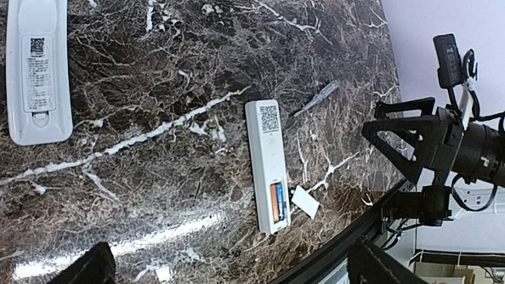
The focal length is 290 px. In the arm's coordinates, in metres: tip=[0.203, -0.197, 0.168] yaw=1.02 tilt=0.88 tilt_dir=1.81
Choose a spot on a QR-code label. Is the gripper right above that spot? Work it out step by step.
QR-code label: at (269, 112)
Spot straight below the gripper: (103, 198)
Error right in the image ≈ 0.171 m
Error up in the image ≈ 0.080 m
Image right, in the arm's axes = (cos(yaw), sin(yaw)) = (cos(1.02), sin(1.02)) = (0.523, 0.852)
Image up, in the arm's axes = (-sin(yaw), cos(yaw)) = (-0.852, 0.523)
Move = error right × image right + error up × image up = 0.171 × (0.523, 0.852) + 0.080 × (-0.852, 0.523) = (0.021, 0.188) m
New position = tip + move = (0.203, -0.197) + (0.021, 0.188) = (0.224, -0.009) m
Length of the move = √(0.021² + 0.188²) = 0.189 m
Lined up (within 0.02 m)? 0.189 ≥ 0.02, so no
